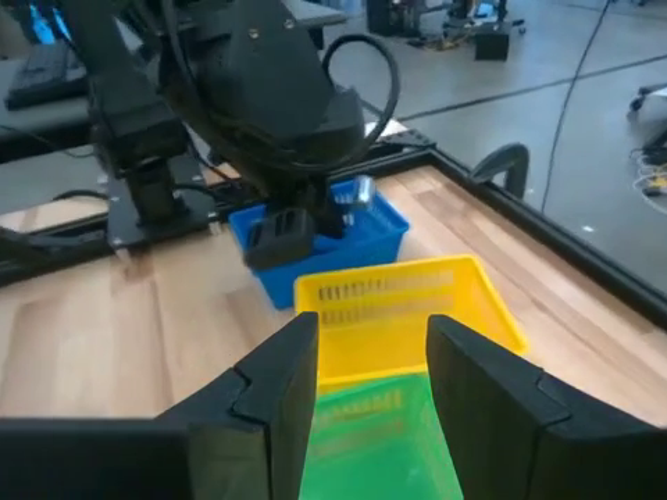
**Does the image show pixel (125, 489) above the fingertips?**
No.

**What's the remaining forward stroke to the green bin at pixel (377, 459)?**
5.4 inches more.

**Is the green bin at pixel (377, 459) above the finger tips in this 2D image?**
No.

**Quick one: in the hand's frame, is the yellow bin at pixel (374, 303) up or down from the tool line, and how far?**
It's 4.8 inches down in the gripper's frame.

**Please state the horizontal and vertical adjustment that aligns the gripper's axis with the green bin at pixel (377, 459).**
You'd move 0.6 inches right and 7.1 inches down.

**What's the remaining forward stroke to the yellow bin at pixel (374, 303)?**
10.0 inches more.

